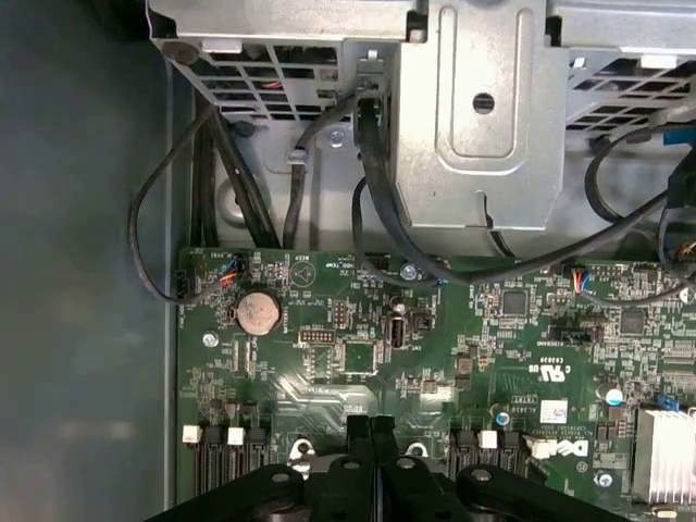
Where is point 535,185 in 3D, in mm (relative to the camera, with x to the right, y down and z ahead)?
(55, -23, 123)

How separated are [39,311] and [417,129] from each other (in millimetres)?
116

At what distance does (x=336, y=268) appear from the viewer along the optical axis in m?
0.207

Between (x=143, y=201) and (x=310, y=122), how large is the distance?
0.284 feet

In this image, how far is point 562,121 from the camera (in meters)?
0.123

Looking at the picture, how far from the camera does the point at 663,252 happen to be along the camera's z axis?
0.653 feet

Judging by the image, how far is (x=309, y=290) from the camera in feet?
0.681

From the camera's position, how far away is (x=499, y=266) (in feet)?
0.662

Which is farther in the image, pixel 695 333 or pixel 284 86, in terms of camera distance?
pixel 695 333

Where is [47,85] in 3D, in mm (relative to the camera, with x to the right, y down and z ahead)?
(-81, -49, 116)

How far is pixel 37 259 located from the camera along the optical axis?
0.376ft

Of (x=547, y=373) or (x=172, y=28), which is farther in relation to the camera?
(x=547, y=373)

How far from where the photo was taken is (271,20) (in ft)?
0.406

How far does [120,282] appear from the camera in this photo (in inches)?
6.26

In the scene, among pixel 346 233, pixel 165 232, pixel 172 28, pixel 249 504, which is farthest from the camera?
pixel 346 233

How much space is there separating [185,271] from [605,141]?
0.216 m

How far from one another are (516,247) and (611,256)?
49mm
